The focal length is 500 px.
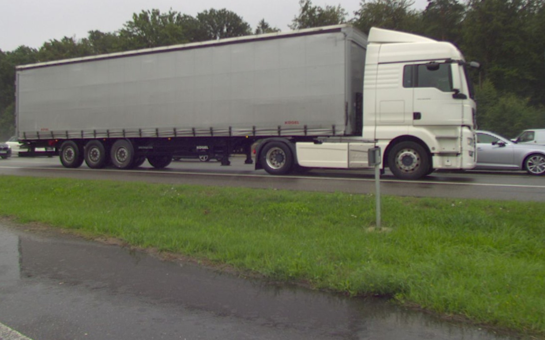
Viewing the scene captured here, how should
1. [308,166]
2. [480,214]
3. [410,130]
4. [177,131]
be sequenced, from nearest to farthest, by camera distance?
1. [480,214]
2. [410,130]
3. [308,166]
4. [177,131]

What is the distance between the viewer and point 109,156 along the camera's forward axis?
678 inches

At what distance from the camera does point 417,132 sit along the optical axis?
12900 mm

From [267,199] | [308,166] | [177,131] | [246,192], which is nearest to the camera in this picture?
[267,199]

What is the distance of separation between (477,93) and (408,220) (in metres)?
69.8

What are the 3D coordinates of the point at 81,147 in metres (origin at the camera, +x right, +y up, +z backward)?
(-7.01, 0.77, -17.65)

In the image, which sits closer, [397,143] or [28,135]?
[397,143]

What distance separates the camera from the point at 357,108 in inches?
528

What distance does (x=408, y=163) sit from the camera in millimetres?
13201

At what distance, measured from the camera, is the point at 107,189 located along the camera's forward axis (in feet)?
37.0

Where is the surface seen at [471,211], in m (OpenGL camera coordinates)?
(2.99, -0.59, -8.01)

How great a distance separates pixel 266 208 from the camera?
893 cm

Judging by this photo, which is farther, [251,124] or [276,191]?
[251,124]

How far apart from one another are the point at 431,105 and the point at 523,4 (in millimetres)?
12303

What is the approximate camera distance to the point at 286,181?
40.4 ft

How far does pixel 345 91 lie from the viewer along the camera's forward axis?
13.5 m

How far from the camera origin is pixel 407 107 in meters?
12.9

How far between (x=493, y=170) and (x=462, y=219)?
31.1ft

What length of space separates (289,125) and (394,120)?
280 centimetres

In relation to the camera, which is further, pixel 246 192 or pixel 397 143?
pixel 397 143

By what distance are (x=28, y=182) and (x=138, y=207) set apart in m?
4.79

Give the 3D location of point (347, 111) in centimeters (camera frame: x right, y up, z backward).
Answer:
(198, 152, -1354)

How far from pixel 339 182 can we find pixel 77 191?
20.1ft
